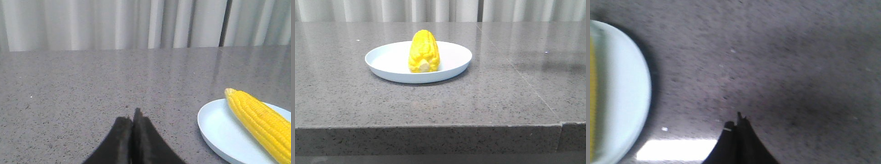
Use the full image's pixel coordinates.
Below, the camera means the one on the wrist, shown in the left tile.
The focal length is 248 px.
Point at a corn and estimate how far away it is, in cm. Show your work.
Pixel: (264, 124)
Opposite edges: (253, 137), (277, 113)
Span in pixels = √((277 − 253)² + (137 − 113)²) = 34 px
Actual span ≈ 5.2 cm
Depth = focal length × actual span ÷ span in pixels = 248 × 5.2 ÷ 34 = 37.9 cm
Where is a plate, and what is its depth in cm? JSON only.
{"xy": [224, 137], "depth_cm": 38.6}
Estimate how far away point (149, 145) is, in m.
0.090
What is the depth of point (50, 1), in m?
0.696
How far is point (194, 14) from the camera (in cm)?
79.9
